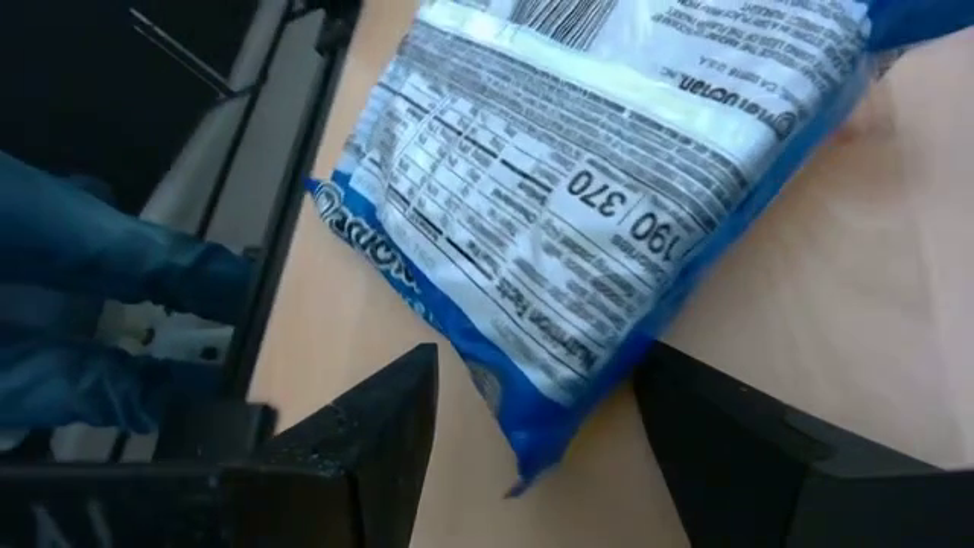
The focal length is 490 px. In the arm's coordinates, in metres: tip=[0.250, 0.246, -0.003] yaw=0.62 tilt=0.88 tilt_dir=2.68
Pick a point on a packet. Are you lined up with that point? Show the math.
Packet: at (586, 131)
Going straight down, the gripper lands at: (535, 361)
Gap right in the image ≈ 0.022 m
Gap up in the image ≈ 0.040 m
Image right, in the arm's axes = (cos(yaw), sin(yaw)) = (cos(0.62), sin(0.62)) = (0.814, 0.581)
Image up, in the arm's axes = (-sin(yaw), cos(yaw)) = (-0.581, 0.814)
Move = gap right × image right + gap up × image up = 0.022 × (0.814, 0.581) + 0.040 × (-0.581, 0.814) = (-0.005, 0.045) m
Goal = tip + move = (0.250, 0.246) + (-0.005, 0.045) = (0.245, 0.291) m
Length of the move = √((-0.005)² + 0.045²) = 0.045 m
Lined up (within 0.02 m)? 0.045 ≥ 0.02, so no
